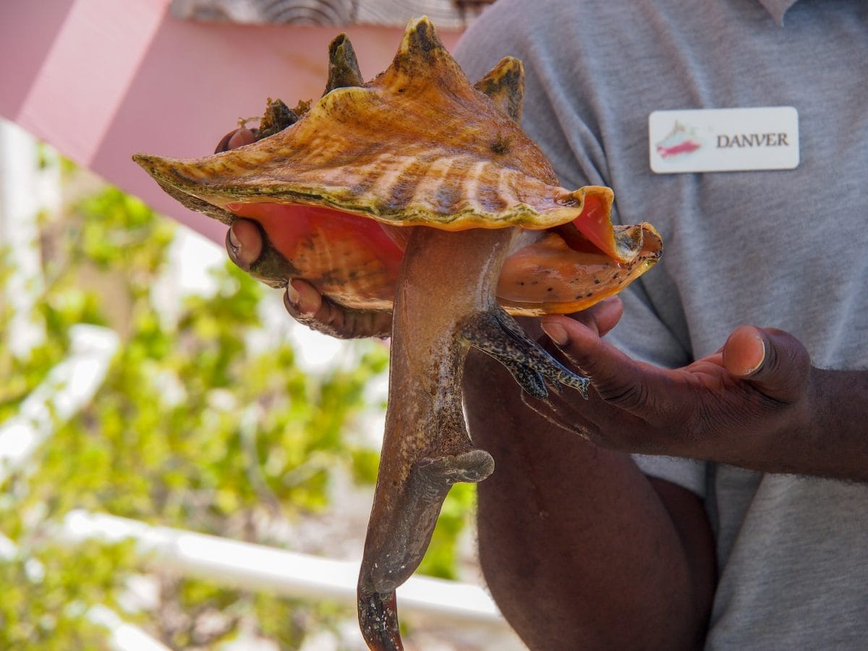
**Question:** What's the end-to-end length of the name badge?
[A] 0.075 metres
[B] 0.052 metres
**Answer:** [A]

